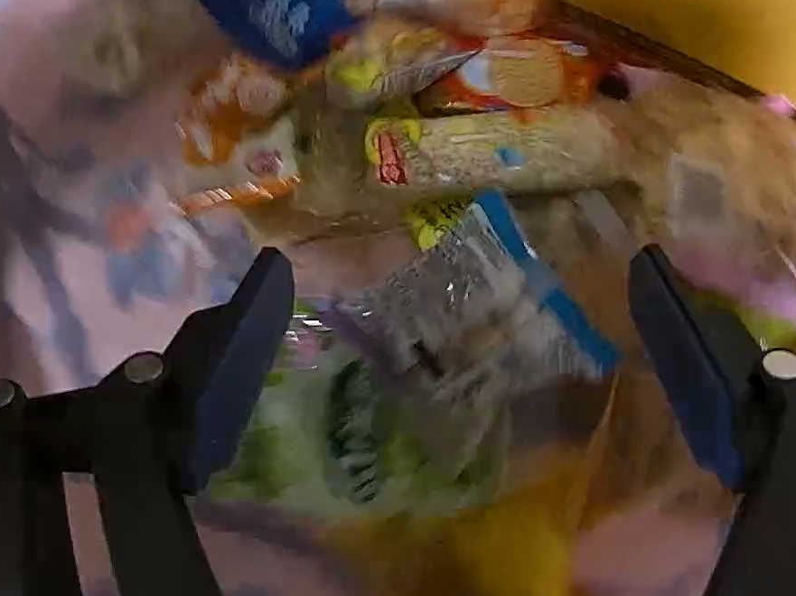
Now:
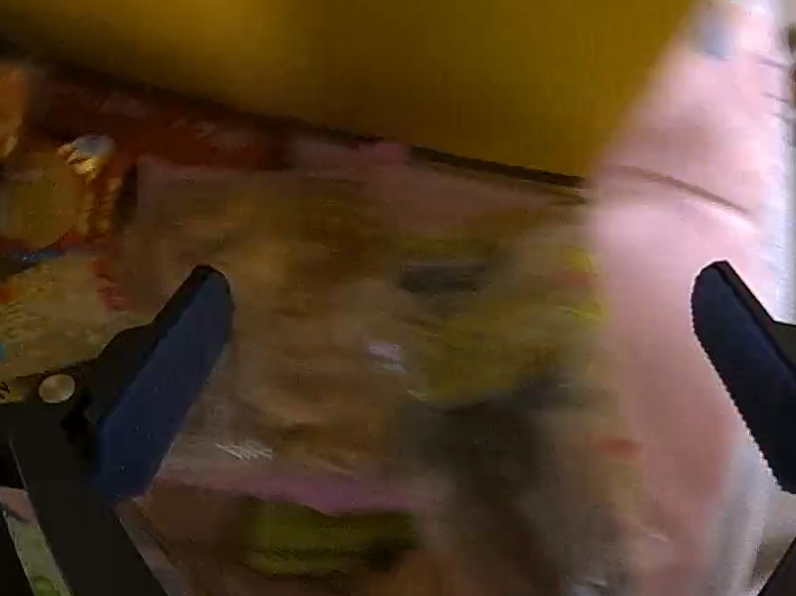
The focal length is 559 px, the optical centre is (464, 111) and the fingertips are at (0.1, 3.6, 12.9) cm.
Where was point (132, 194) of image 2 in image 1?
[618, 81]
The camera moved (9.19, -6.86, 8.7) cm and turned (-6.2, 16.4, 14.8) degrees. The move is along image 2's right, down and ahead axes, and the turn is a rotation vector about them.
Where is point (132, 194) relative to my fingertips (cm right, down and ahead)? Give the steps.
In image 1: (618, 81)
Lens distortion: too large to triangulate
Depth: about 15.3 cm
Right of the camera: about -10.5 cm
Down from the camera: about 2.6 cm
Offset = (right, down, depth) - fingertips = (-10.5, 2.6, 15.3) - (0.1, 3.6, 12.9) = (-10.6, -1.0, 2.4) cm
Between the fingers? no
